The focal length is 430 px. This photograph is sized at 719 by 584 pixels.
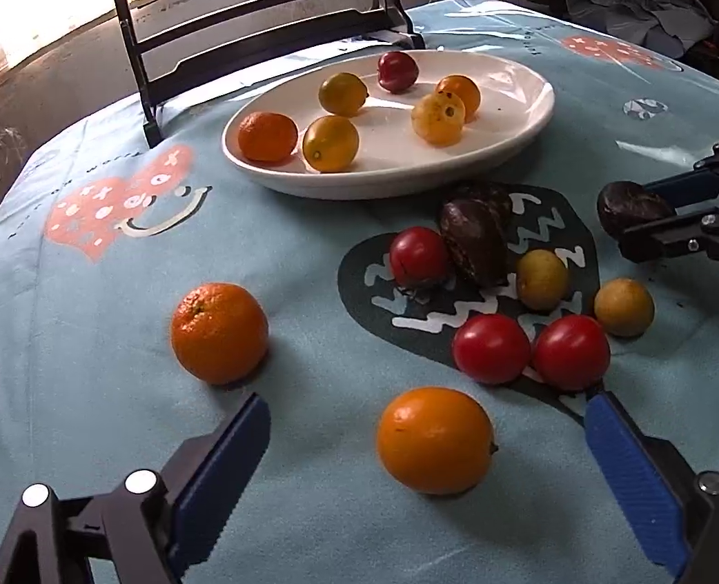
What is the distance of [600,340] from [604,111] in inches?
10.45

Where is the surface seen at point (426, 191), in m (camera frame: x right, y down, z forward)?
(0.037, -0.057, 0.233)

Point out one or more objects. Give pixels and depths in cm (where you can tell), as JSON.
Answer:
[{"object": "tangerine", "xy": [218, 331], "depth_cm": 17.0}, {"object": "white plate", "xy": [517, 134]}, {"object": "blue patterned cloth", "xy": [82, 268], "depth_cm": 25.8}, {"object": "orange", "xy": [435, 440], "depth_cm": 12.4}]

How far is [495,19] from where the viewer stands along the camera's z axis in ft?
1.751

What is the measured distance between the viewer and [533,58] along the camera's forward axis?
0.399 m

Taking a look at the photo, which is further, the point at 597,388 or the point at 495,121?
the point at 495,121

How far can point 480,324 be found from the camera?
0.160 m

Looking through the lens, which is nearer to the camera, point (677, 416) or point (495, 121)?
point (677, 416)

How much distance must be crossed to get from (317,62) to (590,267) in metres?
0.436

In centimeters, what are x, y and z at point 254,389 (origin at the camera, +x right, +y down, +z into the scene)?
(-4.8, 4.3, 18.3)

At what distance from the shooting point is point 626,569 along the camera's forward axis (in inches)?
3.97

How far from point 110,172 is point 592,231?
0.424 metres

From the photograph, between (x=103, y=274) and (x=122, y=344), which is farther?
(x=103, y=274)

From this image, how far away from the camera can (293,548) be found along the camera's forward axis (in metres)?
0.133

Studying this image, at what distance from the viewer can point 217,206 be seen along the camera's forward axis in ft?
0.948

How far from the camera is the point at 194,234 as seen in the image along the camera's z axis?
268 millimetres

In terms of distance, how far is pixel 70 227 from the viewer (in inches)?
11.59

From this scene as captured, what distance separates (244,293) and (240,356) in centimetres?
2.9
